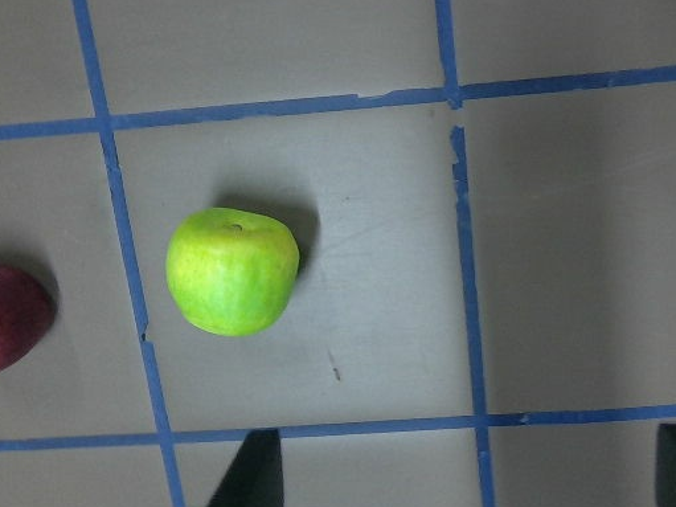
Operator: Ignoring left-right and up-down, how far ahead of the fingers along the gripper's pointing direction is the maroon apple?
[A] 253 mm
[B] 157 mm
Robot: A
Operator: Measure the sideways offset of the maroon apple from the jaws.
[A] left 284 mm
[B] right 284 mm
Robot: A
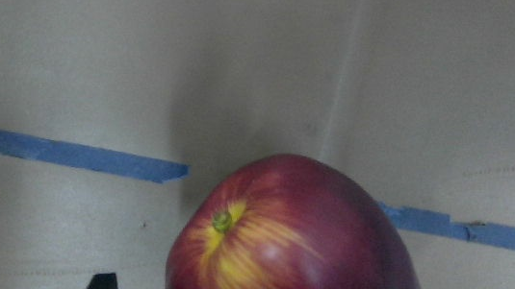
Operator: Measure the sideways offset of the red apple from the jaws.
Robot: Right 7 mm
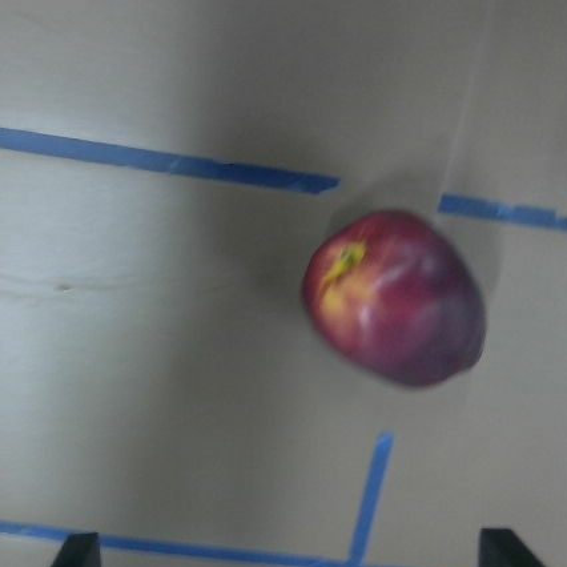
Operator: Measure the sideways offset of the red apple from the jaws.
[A] right 57 mm
[B] left 57 mm
Robot: A
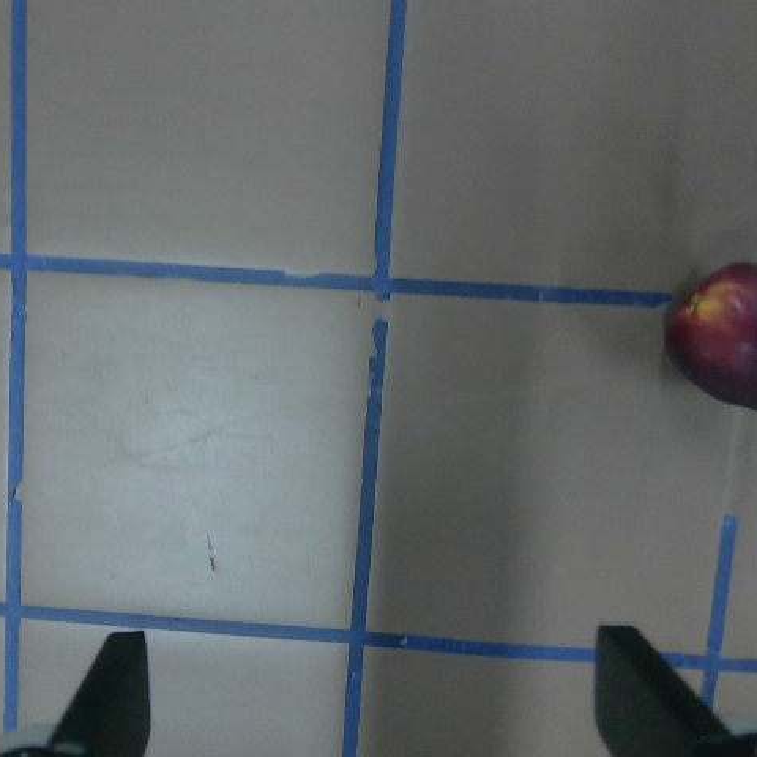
Operator: Measure the sideways offset of the maroon apple from the jaws.
[A] left 230 mm
[B] right 230 mm
Robot: B
